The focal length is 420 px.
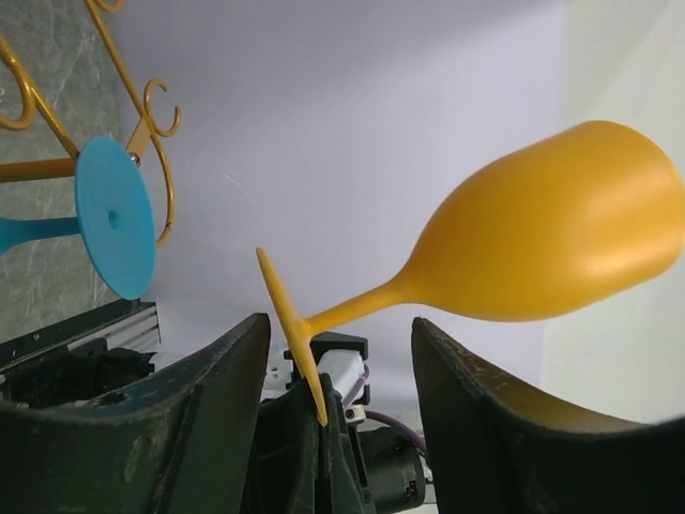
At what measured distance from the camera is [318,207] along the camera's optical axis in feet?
2.808

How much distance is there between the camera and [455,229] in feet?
0.535

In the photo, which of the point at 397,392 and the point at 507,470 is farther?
the point at 397,392

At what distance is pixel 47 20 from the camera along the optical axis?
24.36 inches

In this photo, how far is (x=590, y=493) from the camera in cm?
5.0

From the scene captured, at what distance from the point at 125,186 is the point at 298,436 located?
0.476 ft

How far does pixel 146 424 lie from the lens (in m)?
0.064

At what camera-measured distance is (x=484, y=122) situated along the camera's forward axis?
2.703 feet

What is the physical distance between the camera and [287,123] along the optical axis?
2.738ft

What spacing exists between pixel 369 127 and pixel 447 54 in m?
0.205

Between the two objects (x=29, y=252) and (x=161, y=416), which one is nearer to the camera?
(x=161, y=416)

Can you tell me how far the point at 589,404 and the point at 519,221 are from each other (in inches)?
39.97

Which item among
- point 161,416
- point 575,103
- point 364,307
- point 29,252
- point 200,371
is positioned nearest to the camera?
point 161,416

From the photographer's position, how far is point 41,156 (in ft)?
1.940

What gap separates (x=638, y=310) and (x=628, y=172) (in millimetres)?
940

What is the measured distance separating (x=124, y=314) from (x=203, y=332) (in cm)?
17.0

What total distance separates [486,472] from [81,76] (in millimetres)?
840

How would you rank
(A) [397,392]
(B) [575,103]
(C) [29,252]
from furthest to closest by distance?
(A) [397,392]
(B) [575,103]
(C) [29,252]

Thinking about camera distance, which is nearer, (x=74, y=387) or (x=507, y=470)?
(x=507, y=470)

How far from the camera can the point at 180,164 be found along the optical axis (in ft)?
2.795

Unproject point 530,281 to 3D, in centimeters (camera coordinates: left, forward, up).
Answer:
(-7.1, 15.6, -0.8)

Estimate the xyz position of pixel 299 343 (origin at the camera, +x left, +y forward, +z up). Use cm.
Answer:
(1.5, 15.2, -3.0)

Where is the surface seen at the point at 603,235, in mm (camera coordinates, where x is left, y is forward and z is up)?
(-100, 159, 9)
